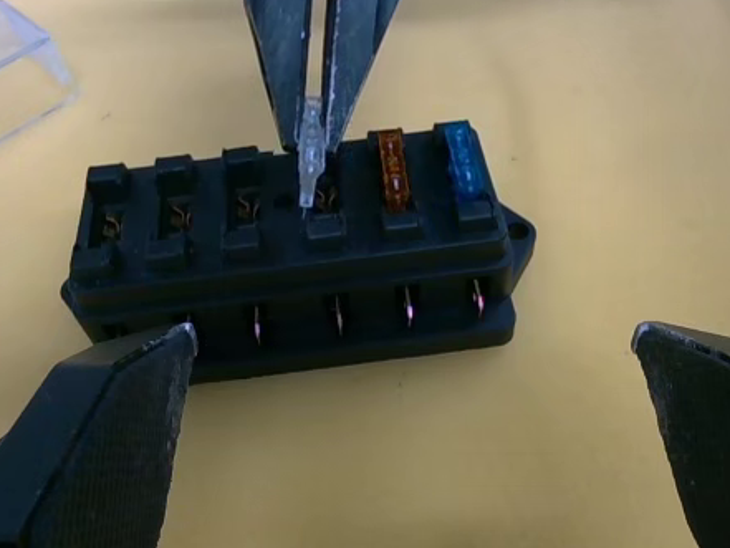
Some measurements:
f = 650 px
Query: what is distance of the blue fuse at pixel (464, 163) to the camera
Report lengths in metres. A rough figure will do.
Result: 0.13 m or so.
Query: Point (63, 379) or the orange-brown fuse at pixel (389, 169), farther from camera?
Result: It would be the orange-brown fuse at pixel (389, 169).
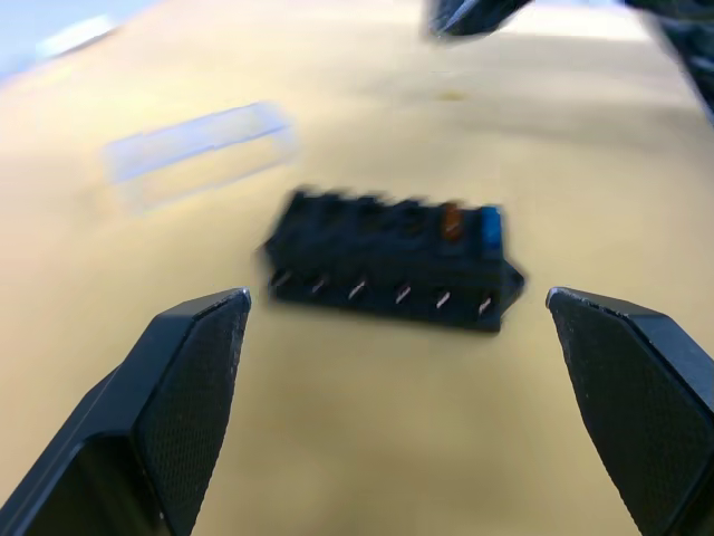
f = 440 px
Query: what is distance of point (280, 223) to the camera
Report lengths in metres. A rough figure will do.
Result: 0.18 m or so.
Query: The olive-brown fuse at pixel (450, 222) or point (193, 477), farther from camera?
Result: It would be the olive-brown fuse at pixel (450, 222).
